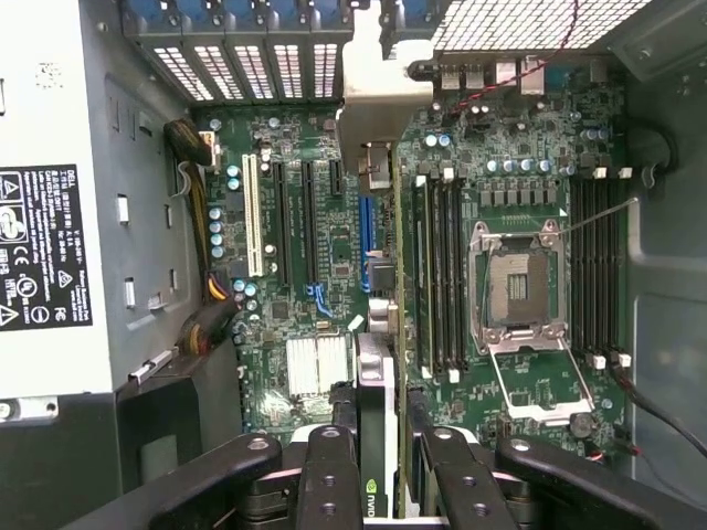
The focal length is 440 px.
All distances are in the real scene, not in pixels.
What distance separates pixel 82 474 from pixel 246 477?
0.128m

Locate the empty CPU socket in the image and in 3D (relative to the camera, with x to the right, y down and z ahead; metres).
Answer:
(519, 282), at (0.129, 0.009, 0.333)

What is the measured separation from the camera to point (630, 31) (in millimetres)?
261

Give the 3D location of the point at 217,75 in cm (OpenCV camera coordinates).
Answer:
(-8.0, -11.5, 25.5)

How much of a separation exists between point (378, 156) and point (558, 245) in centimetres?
24.8

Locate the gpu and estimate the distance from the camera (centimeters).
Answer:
(378, 475), 12.9 centimeters

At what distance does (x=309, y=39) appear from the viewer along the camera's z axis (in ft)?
0.701

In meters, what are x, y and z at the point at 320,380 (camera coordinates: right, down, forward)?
(-0.023, 0.082, 0.323)

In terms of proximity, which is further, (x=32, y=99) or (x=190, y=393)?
(x=190, y=393)

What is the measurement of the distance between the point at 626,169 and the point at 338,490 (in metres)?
0.331

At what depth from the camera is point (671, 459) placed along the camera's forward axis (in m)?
0.308

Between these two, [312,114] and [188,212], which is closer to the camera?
[188,212]

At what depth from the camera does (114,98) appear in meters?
0.192

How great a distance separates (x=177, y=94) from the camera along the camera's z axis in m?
0.278

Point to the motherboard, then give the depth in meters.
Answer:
[294, 331], 0.324 meters

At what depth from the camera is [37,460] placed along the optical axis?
17.4cm

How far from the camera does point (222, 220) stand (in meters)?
0.313

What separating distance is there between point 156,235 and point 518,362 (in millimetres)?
274

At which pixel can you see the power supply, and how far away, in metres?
(54,222), 0.169 metres

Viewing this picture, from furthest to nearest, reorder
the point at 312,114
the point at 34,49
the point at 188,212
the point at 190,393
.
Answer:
the point at 312,114 → the point at 188,212 → the point at 190,393 → the point at 34,49

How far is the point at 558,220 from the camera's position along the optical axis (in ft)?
1.093
